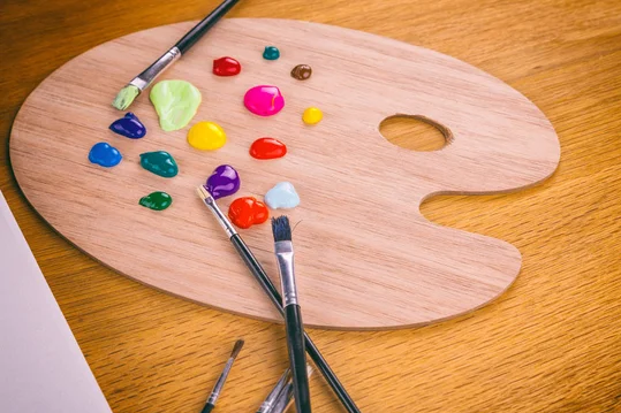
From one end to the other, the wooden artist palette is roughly 295 millimeters.
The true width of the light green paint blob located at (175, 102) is 29 millimeters.
